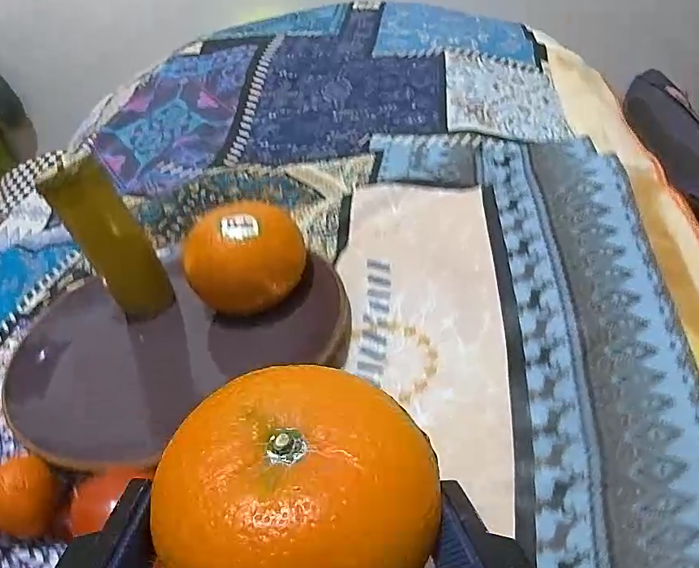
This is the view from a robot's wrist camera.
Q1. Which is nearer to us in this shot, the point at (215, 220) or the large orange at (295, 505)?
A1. large orange at (295, 505)

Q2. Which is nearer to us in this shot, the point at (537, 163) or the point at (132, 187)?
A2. point at (537, 163)

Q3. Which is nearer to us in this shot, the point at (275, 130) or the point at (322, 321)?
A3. point at (322, 321)

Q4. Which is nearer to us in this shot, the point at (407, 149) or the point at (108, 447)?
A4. point at (108, 447)

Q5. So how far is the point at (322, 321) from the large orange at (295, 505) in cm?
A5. 16.3

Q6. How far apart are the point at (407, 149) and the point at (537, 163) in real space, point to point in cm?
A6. 12.8

